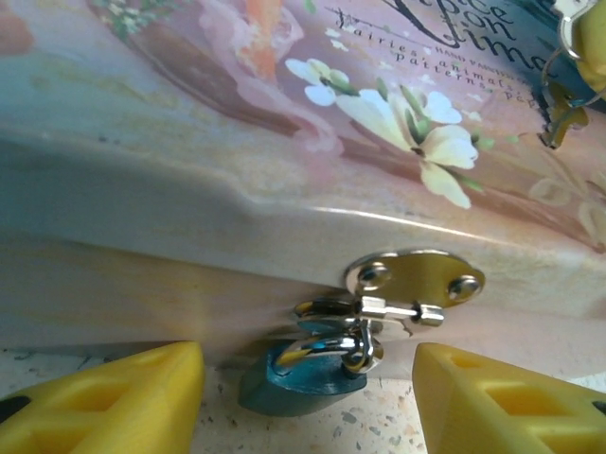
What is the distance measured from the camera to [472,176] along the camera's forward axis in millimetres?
67

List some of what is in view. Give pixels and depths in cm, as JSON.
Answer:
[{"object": "metal hasp", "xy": [417, 279], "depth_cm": 6.4}, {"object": "padlock", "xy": [305, 380], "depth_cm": 8.5}]

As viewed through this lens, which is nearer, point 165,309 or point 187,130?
point 187,130

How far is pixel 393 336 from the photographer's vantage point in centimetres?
8.6

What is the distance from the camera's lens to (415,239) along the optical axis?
5.8 centimetres

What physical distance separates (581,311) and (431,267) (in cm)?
4.6

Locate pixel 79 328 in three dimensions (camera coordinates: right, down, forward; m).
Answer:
(-0.051, 0.023, 0.083)

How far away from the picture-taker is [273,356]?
0.281ft

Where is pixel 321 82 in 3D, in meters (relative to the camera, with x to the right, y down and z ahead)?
(0.003, -0.026, 0.066)

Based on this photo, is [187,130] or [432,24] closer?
[187,130]

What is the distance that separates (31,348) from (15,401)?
37 millimetres

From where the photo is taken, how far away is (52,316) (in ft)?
0.26

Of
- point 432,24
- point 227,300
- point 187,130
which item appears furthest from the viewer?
point 432,24

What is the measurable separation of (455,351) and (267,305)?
4.4 cm

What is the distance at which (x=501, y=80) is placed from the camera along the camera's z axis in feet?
0.30

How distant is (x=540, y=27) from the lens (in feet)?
0.42

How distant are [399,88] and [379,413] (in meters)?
0.10

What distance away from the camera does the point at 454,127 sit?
0.242 feet
